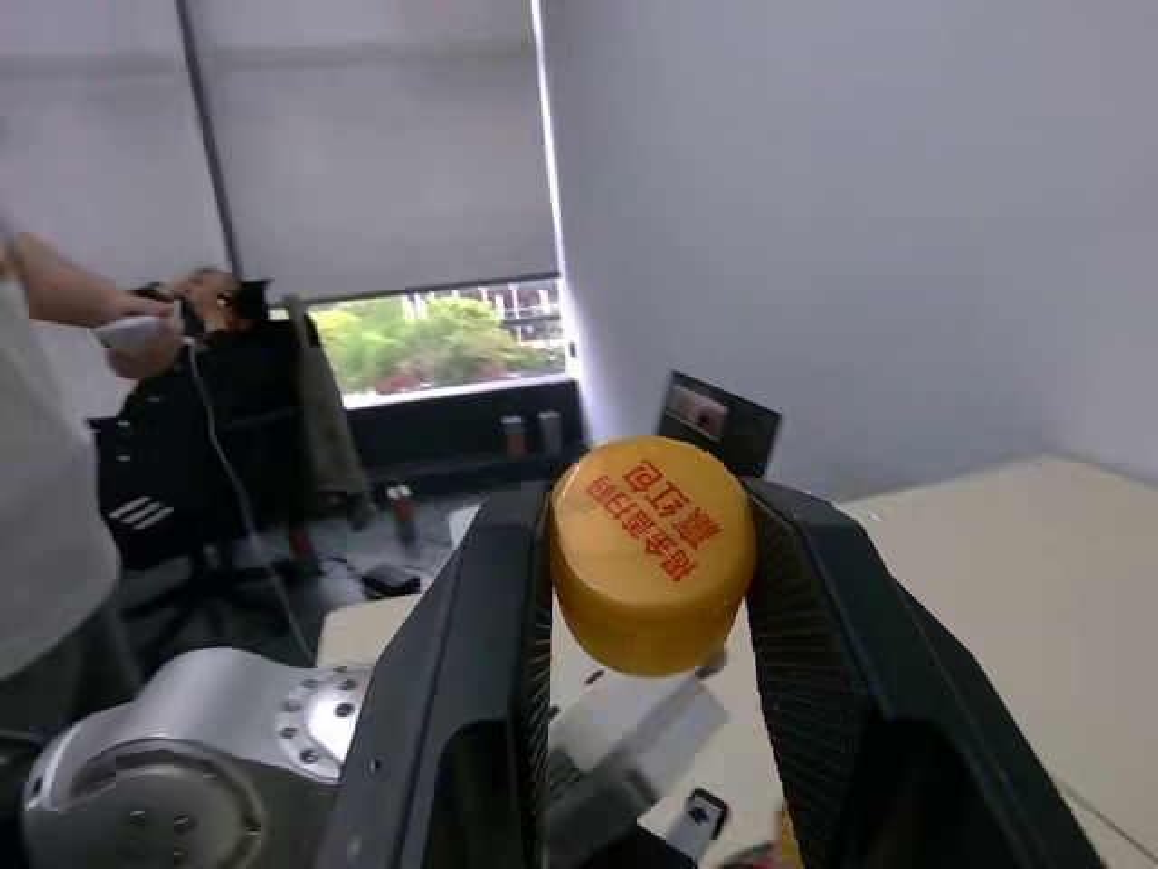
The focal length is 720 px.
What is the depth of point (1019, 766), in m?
0.059
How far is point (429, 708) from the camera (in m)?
0.061
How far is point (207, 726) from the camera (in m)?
0.201
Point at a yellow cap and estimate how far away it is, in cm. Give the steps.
Location: (654, 538)
Endpoints: (653, 437), (653, 674)
Size in the image = 674 - 437 = 237 px
Actual size: about 3.1 cm
Distance from the camera = focal length * actual size / size in the image = 720 * 3.1 / 237 = 9.4 cm
